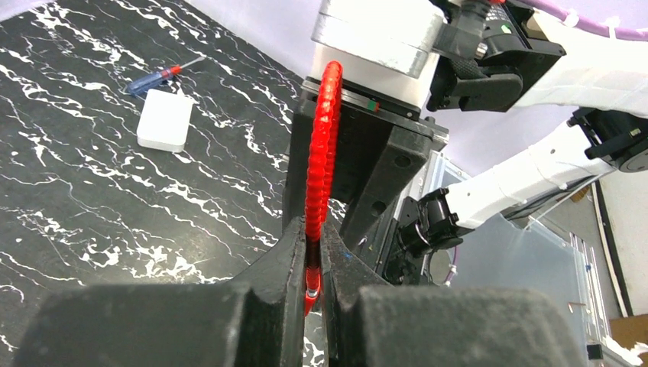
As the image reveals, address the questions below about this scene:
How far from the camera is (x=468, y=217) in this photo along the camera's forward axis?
0.479 m

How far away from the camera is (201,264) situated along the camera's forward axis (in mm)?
461

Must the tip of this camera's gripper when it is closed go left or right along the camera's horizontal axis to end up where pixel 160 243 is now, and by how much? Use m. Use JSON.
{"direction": "left", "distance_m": 0.214}

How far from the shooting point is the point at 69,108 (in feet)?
1.625

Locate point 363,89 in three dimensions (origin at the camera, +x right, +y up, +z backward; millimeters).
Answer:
(23, 48, -164)

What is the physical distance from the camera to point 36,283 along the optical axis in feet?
1.236

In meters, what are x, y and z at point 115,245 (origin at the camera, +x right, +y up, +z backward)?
(-0.265, -0.077, -0.429)

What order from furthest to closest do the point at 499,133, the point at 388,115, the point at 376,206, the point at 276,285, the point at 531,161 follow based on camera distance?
the point at 499,133, the point at 531,161, the point at 376,206, the point at 388,115, the point at 276,285

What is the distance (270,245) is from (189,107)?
0.270m

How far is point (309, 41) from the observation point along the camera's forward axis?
729 mm

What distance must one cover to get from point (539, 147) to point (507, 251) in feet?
1.355

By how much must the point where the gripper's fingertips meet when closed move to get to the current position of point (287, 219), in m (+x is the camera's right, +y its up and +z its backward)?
(-0.015, -0.001, -0.045)

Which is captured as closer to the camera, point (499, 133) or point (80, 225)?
point (80, 225)

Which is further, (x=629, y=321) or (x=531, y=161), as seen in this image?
(x=629, y=321)

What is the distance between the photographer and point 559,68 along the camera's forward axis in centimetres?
24.0

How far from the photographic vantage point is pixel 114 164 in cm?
48.2

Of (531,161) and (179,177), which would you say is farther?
(179,177)

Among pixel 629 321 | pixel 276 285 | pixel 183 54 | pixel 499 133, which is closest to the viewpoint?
pixel 276 285

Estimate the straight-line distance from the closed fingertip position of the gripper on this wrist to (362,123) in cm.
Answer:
5.6

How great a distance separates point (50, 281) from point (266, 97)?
0.464 meters

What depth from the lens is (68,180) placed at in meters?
0.445

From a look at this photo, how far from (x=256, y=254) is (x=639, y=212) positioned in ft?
9.987

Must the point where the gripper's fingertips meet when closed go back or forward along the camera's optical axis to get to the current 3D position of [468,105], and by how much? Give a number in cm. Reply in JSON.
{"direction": "forward", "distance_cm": 8.6}

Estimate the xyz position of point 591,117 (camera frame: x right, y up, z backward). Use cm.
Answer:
(29.9, 7.6, -35.6)

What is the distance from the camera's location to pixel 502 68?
21.9 cm

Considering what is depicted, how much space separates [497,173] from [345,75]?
37.6cm

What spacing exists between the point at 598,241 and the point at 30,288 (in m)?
3.190
